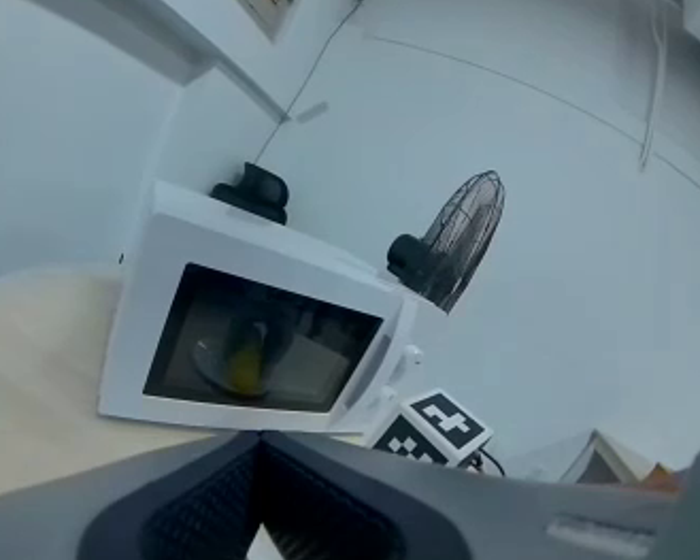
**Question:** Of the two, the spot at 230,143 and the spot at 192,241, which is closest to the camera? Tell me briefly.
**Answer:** the spot at 192,241

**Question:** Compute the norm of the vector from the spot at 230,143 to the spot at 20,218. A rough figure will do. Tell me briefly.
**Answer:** About 96 centimetres apart.

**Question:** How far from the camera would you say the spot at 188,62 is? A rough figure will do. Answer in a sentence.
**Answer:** Its depth is about 101 centimetres.

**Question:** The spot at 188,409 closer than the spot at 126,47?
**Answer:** Yes.

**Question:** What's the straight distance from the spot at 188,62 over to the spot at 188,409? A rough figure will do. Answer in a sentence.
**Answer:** My estimate is 130 centimetres.

